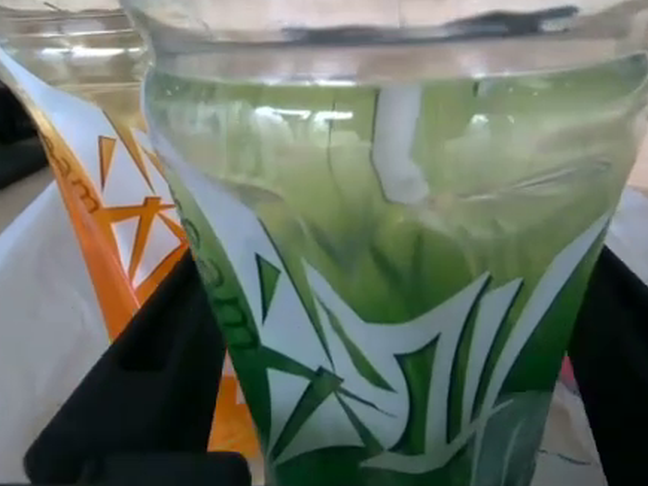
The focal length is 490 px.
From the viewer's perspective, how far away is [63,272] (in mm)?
190

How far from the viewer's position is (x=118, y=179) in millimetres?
126

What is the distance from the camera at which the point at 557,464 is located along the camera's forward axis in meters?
0.18

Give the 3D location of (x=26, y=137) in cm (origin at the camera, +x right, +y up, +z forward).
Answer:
(-36.4, 12.9, 61.9)

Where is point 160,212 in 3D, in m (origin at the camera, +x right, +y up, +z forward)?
(-0.043, 0.008, 0.132)

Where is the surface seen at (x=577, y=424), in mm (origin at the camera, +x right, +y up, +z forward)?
(105, -75, 194)

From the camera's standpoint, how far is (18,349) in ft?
0.59

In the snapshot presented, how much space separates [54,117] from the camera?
0.387 ft

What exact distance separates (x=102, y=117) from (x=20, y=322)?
0.329ft

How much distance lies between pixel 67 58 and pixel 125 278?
0.06 m

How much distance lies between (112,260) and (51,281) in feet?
0.22

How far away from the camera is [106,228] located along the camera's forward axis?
132 mm

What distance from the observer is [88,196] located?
0.13 m

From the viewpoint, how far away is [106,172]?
12.4 centimetres

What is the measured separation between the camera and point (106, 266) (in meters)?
0.14
